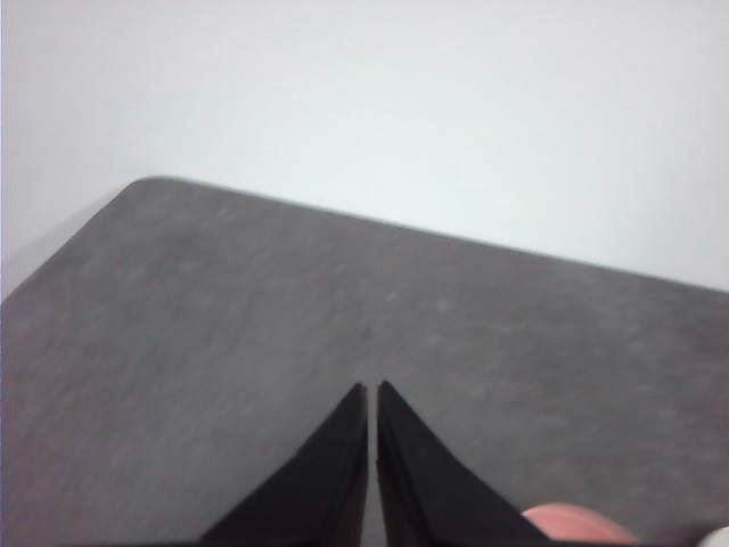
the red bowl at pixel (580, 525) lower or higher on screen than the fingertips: Lower.
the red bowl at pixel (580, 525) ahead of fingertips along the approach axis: 0.17 m.
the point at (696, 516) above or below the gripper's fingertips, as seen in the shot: Below.
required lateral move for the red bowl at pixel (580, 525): Right.
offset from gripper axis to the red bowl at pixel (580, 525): 0.14 m right, 0.21 m down.
